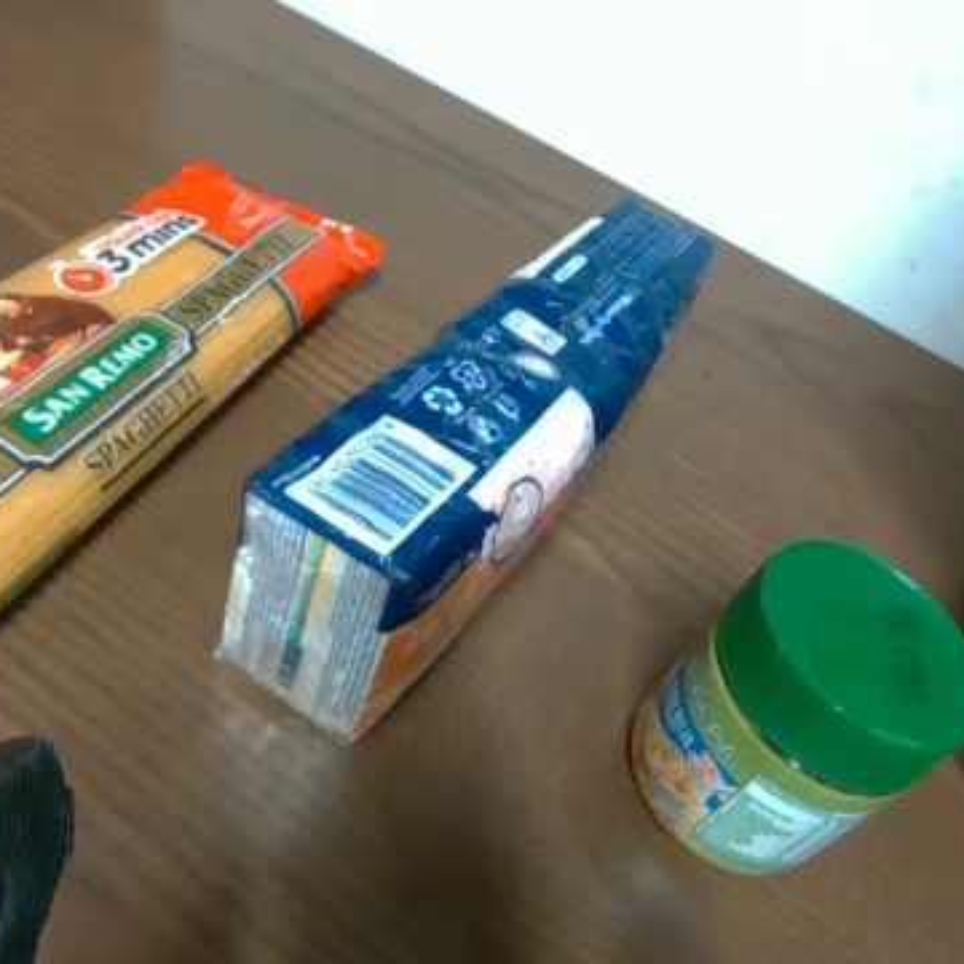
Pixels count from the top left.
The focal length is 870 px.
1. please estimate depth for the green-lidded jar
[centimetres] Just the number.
21.1
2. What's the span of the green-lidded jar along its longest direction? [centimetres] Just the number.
10.0
